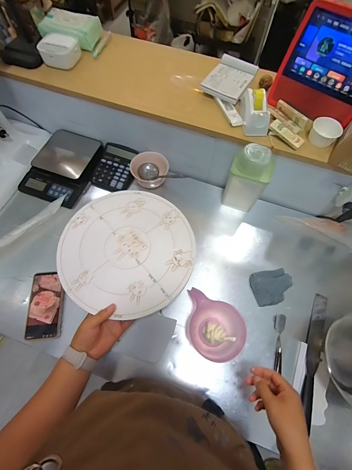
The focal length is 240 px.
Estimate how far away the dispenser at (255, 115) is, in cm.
57.2
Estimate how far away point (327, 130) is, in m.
0.531
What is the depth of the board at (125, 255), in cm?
51.3
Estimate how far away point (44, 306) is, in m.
0.579
